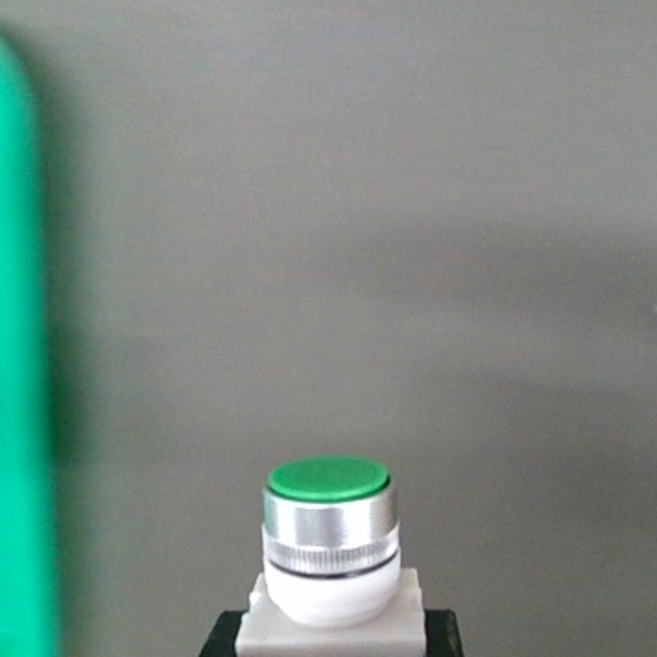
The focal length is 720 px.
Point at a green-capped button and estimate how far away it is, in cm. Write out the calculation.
Location: (323, 478)
Edge pixels: (268, 479), (388, 479)
Size in the image = 388 - 268 = 120 px
Actual size ≈ 2.6 cm
Distance = focal length · actual size / size in the image = 720 · 2.6 / 120 = 15.6 cm
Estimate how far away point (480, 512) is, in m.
0.350
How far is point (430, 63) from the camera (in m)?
0.268
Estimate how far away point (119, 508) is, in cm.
35.5
